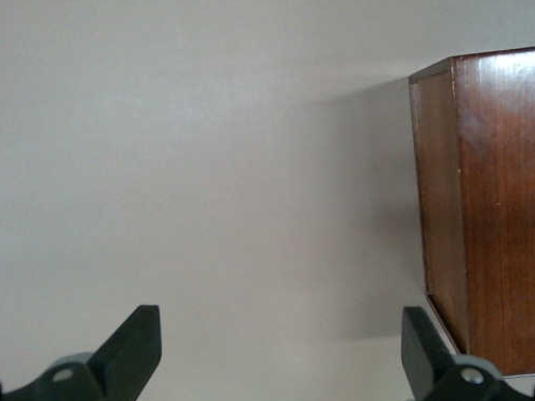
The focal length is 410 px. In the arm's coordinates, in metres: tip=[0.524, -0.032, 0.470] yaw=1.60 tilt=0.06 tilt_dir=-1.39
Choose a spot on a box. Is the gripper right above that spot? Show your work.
Box: pixel (529, 135)
Where the gripper would land: (317, 183)
Gap right in the picture ≈ 0.218 m
Gap up in the picture ≈ 0.072 m
Picture right, in the arm's axes = (cos(yaw), sin(yaw)) = (cos(1.60), sin(1.60)) = (-0.029, 1.000)
Picture up, in the arm's axes = (-sin(yaw), cos(yaw)) = (-1.000, -0.029)
Move = gap right × picture right + gap up × picture up = 0.218 × (-0.029, 1.000) + 0.072 × (-1.000, -0.029) = (-0.078, 0.216) m
New position = tip + move = (0.524, -0.032) + (-0.078, 0.216) = (0.446, 0.184) m
Length of the move = √((-0.078)² + 0.216²) = 0.230 m
Lined up (within 0.02 m)? 0.230 ≥ 0.02, so no
